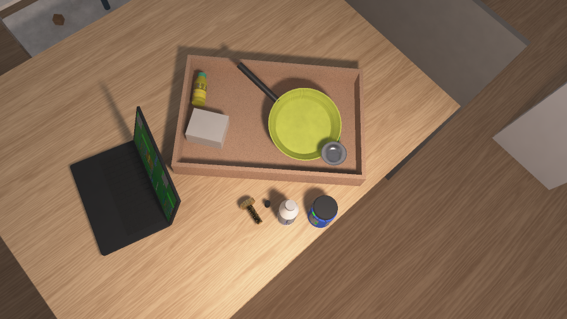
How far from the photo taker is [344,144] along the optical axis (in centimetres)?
140.2

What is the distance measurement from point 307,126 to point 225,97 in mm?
303

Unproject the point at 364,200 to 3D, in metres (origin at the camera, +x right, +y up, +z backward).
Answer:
(0.437, -0.224, -2.236)

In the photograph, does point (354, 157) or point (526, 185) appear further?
point (526, 185)

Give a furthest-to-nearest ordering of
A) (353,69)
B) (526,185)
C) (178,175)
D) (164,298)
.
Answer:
(526,185)
(353,69)
(178,175)
(164,298)

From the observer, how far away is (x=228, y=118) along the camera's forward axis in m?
1.339

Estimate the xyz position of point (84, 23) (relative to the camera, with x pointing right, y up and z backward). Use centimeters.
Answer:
(-84.6, 58.0, -175.7)

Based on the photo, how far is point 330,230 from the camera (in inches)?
85.17

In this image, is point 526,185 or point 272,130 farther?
point 526,185

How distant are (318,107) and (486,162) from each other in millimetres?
1453

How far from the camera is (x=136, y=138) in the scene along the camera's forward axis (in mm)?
1292

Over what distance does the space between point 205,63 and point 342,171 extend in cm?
59.1

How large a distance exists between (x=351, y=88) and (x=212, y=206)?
64.4 cm

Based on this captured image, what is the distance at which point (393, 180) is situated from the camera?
7.519ft

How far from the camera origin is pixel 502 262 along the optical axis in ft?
7.143

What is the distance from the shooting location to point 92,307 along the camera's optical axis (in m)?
1.163

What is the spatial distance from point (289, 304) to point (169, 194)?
1.121 meters

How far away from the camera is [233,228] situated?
1273 millimetres

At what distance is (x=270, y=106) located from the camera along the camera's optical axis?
1430mm

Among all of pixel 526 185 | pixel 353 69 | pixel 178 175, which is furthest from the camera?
pixel 526 185

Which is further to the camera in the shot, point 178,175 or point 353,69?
point 353,69

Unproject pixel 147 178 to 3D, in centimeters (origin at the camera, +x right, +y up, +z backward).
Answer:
(-42.5, -6.0, -129.5)

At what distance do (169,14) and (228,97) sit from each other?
1.357ft
